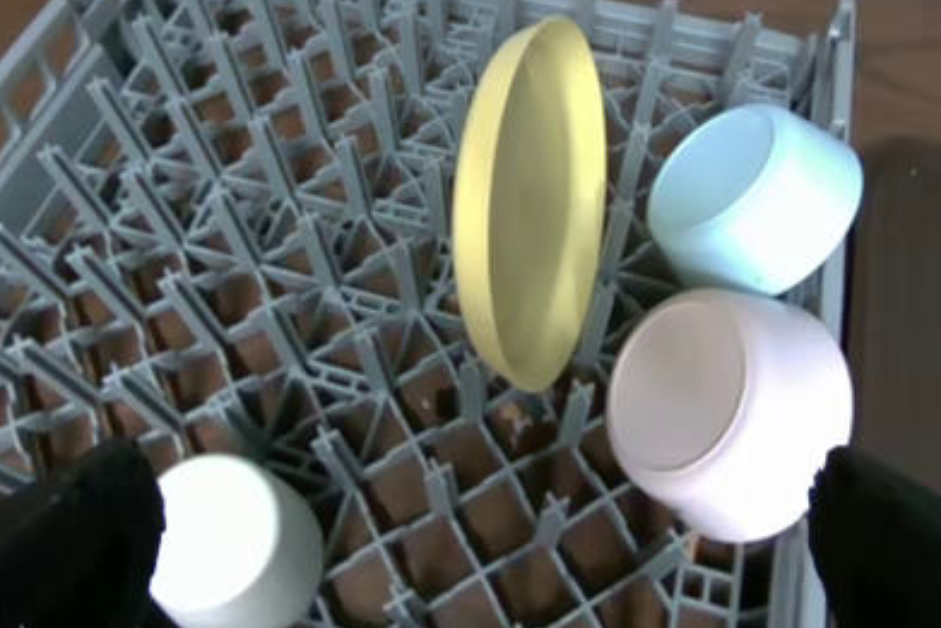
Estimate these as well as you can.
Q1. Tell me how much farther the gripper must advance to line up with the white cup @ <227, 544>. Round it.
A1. About 5 inches along the axis.

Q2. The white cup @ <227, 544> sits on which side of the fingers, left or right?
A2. Hmm, left.

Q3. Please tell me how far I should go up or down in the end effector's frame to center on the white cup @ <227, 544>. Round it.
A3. The gripper should go 7 inches down.

